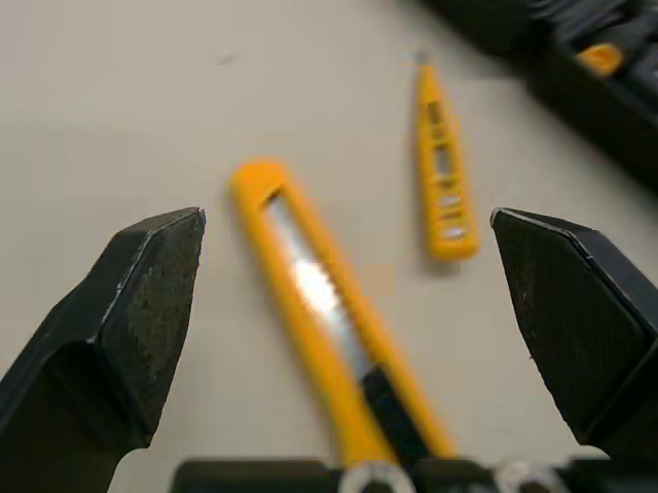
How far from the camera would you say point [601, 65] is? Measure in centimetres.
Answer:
~19.9 centimetres
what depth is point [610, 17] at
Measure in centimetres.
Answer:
~22.0 centimetres
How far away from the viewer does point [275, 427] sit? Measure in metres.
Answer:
~0.123 metres
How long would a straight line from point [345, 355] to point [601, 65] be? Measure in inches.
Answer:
~7.6 inches
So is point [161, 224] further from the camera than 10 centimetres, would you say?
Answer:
no
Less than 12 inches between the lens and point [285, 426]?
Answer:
yes
